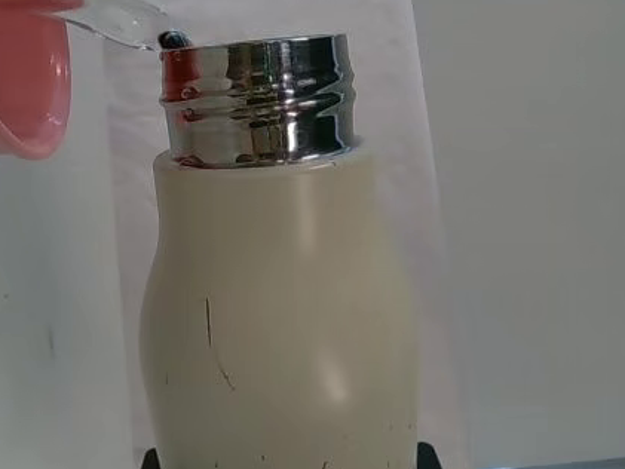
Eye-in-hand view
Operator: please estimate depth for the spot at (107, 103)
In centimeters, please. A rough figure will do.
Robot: ~57cm
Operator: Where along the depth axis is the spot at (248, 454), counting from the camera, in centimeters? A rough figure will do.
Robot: ~13cm
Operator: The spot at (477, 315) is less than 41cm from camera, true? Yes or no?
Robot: no
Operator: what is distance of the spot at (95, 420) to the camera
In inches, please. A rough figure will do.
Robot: ~15in
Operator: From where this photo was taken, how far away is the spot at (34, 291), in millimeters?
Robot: ~308mm
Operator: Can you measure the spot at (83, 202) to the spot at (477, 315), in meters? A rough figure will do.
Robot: ~0.55m
